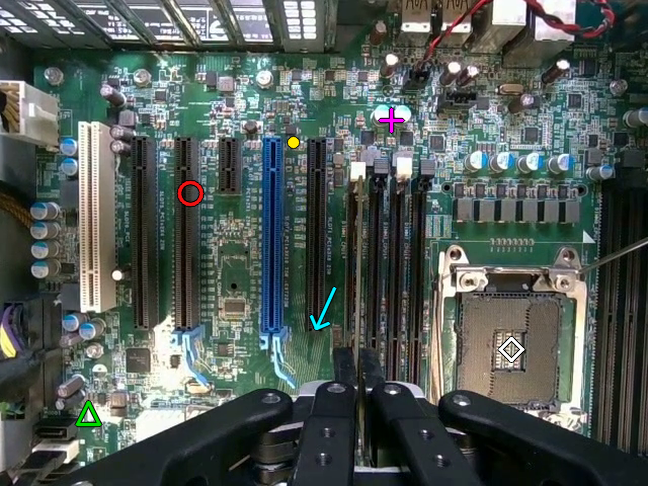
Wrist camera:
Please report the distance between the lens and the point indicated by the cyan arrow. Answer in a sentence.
The depth of the point indicated by the cyan arrow is 185 millimetres.

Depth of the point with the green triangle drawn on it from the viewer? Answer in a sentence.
The point with the green triangle drawn on it sits 193 millimetres from the camera.

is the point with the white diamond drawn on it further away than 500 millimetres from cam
no

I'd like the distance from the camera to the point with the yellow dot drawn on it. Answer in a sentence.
Seen from the camera, the point with the yellow dot drawn on it lies at a depth of 189 millimetres.

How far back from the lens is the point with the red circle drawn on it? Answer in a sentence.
The z-distance from the camera to the point with the red circle drawn on it is 182 millimetres.

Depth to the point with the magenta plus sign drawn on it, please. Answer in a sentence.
The distance from the camera to the point with the magenta plus sign drawn on it is 188 millimetres.

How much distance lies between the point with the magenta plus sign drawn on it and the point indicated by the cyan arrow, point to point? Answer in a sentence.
The segment joining the point with the magenta plus sign drawn on it and the point indicated by the cyan arrow has a length of 104 millimetres.

